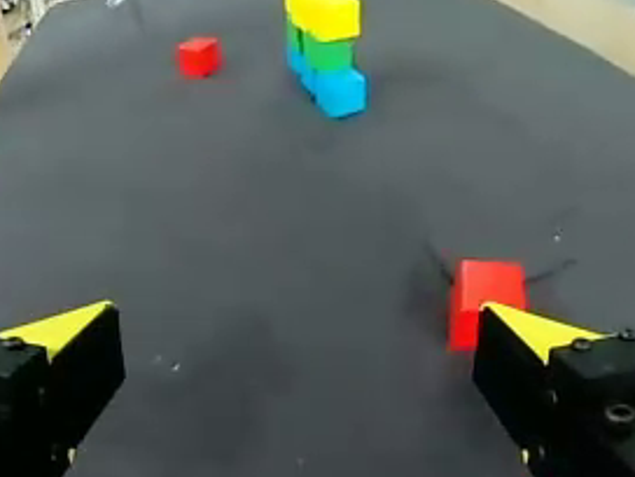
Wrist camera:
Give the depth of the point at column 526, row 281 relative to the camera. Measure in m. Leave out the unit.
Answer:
0.247
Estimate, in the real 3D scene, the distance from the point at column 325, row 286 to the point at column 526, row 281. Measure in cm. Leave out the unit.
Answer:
10.6
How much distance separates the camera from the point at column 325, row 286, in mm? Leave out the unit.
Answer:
255
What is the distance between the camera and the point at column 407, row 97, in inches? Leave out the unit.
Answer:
15.9
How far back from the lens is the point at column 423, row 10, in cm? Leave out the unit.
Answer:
58.1
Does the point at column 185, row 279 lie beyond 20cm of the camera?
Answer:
yes
